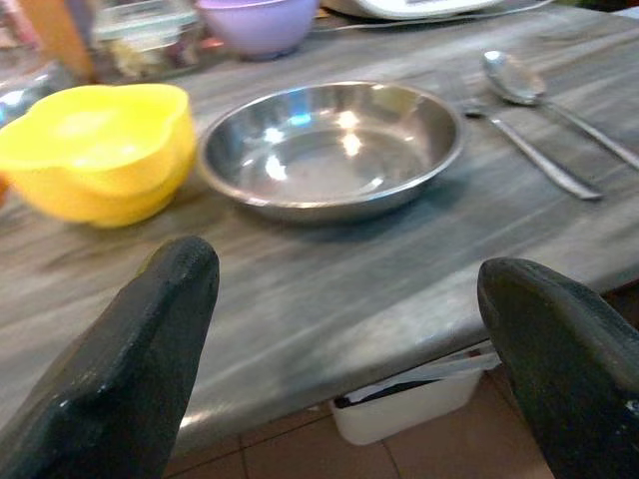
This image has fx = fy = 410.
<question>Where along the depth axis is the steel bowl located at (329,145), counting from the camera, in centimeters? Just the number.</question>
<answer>27</answer>
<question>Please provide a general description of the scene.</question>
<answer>The photo shows a grey, streaked countertop holding a shiny metal bowl, a yellow bowl, a purple bowl, a fork and a spoon. Two dark gripper fingers extend into the foreground, and a white bin stands on the tiled floor below. The image is somewhat blurry.</answer>
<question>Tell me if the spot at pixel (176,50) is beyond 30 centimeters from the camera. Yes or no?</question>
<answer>Yes</answer>
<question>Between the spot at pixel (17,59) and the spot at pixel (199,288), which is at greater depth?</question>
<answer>spot at pixel (17,59)</answer>
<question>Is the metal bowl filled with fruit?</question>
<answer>No, it appears empty.</answer>
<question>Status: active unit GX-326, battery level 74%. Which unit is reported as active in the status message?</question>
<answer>The active unit is GX-326.</answer>
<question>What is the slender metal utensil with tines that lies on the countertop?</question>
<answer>A fork.</answer>
